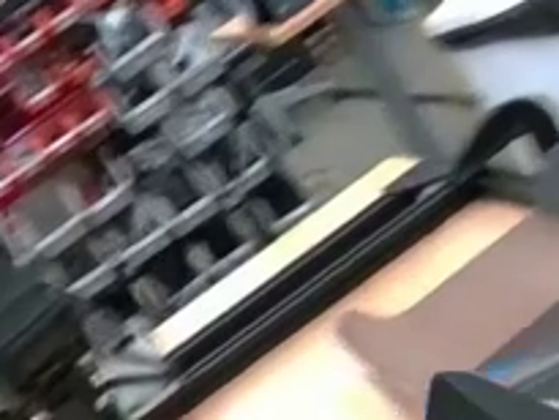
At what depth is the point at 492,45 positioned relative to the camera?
2.187 m

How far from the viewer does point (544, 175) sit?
58.1 cm

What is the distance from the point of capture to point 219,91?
2.410 metres

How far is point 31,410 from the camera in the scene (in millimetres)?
682

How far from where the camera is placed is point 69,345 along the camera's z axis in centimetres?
66.8

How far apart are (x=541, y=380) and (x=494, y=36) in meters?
1.761

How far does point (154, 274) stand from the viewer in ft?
7.771

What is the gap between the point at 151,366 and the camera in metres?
0.726

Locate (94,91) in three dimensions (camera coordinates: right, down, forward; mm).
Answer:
(-493, -314, 2300)

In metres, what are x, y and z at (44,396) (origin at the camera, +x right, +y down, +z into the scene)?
(-0.186, 0.148, 0.673)

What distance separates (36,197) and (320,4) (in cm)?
89.2

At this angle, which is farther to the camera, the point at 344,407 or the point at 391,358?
the point at 344,407

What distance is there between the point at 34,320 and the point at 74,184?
1.721 meters

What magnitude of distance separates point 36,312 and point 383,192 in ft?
1.072

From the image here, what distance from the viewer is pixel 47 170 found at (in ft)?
7.496

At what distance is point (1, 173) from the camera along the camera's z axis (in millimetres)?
2256

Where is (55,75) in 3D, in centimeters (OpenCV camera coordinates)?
(-59.2, -35.7, 228.1)

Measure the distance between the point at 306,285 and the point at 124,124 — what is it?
1646mm

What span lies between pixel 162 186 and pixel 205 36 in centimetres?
41.9
